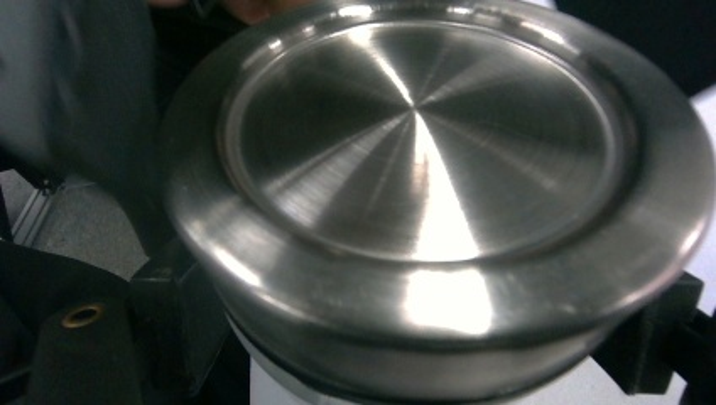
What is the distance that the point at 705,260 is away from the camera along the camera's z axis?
0.20 m

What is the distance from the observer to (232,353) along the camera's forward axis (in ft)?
0.63

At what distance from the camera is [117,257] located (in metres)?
1.14

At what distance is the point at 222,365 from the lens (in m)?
0.19

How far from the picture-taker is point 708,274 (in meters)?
0.20
